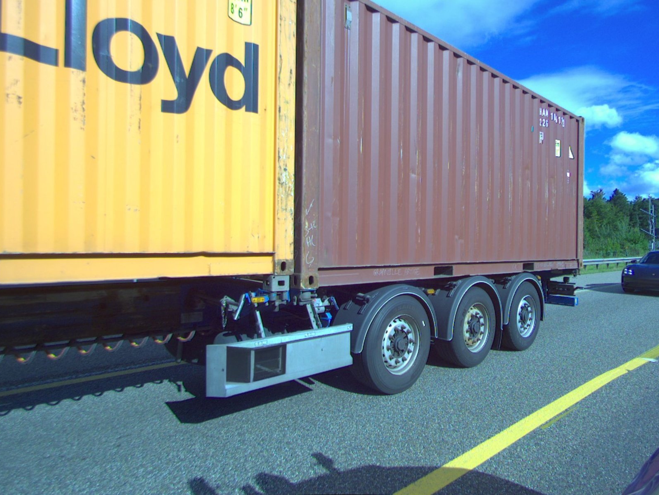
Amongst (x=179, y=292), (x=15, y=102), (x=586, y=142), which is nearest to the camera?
(x=15, y=102)

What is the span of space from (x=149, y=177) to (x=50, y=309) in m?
1.38

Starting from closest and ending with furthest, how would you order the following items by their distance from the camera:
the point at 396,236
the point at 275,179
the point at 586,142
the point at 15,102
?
1. the point at 15,102
2. the point at 275,179
3. the point at 396,236
4. the point at 586,142

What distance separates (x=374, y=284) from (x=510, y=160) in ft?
9.12

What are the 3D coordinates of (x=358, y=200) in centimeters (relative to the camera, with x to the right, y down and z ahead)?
(26, -42, 373)

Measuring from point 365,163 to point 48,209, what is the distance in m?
2.42

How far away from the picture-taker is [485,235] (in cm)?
509

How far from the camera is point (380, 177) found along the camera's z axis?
389 cm

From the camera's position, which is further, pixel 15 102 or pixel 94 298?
pixel 94 298

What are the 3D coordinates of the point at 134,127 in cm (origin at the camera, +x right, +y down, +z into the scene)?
(-120, -71, 256)

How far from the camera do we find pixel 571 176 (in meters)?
6.63

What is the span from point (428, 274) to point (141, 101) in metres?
3.12

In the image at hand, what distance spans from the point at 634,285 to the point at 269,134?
14.1 m

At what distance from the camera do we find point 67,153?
2.37m

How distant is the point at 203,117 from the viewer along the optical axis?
2.83 m

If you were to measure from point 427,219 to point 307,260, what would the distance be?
1620 millimetres

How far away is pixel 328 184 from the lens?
354 centimetres

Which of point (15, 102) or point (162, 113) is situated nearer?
point (15, 102)

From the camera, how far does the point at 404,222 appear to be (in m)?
4.09

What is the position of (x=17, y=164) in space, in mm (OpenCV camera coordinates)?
(-1649, -420, 2221)

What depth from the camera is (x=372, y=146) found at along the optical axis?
384cm

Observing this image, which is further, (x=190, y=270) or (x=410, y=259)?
(x=410, y=259)

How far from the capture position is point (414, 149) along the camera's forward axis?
4227mm
